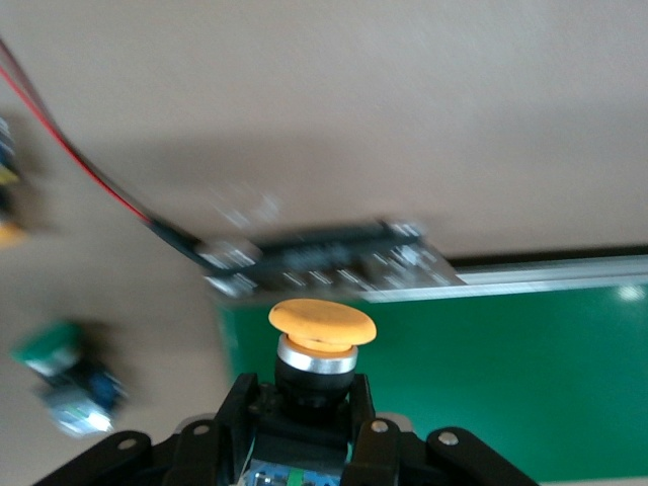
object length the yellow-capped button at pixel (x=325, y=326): 1.5in.
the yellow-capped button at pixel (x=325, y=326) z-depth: 5.2in.
